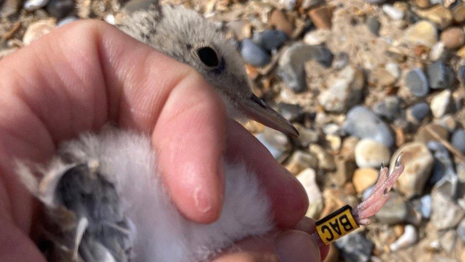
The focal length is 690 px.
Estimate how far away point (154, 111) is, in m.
0.23
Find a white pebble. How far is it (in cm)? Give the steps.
Position in the image: (405, 238)
Edges: (391, 250), (416, 229)
Apparent size = √((416 - 391)² + (250 - 229)²) = 33 px
True size ≈ 1.6 cm
Depth = focal length × true size / apparent size = 690 × 1.6 / 33 = 33.5 cm
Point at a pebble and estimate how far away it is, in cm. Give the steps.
Position in the image: (413, 168)
Edges: (410, 197), (416, 142)
Apparent size = √((416 - 410)² + (197 - 142)²) = 55 px
True size ≈ 2.8 cm
Depth = focal length × true size / apparent size = 690 × 2.8 / 55 = 35.1 cm
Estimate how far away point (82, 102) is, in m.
0.22
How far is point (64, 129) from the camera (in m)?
0.22
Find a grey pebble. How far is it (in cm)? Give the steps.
Position in the image: (297, 64)
Edges: (282, 78), (324, 47)
Apparent size = √((324 - 282)² + (78 - 47)²) = 52 px
True size ≈ 3.0 cm
Depth = focal length × true size / apparent size = 690 × 3.0 / 52 = 39.8 cm
